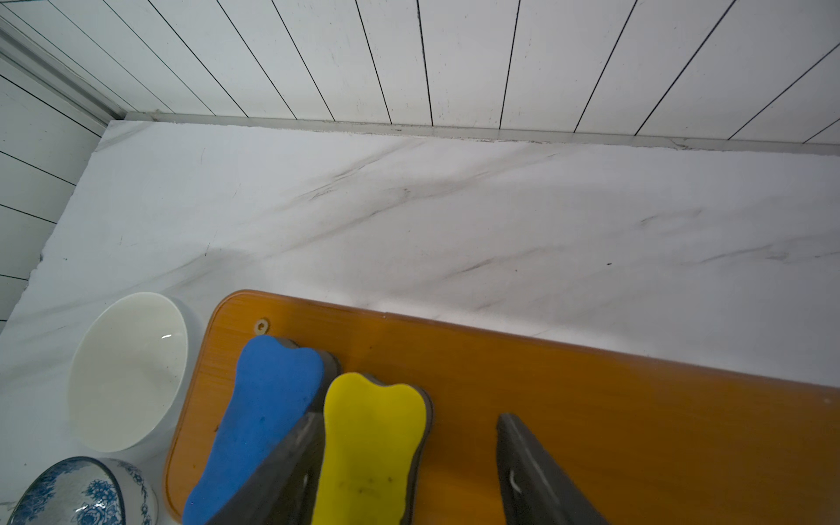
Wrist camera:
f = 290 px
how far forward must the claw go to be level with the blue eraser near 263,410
1.5 centimetres.

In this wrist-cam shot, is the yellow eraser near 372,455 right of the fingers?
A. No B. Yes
A.

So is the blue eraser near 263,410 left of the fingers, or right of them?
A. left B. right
A.

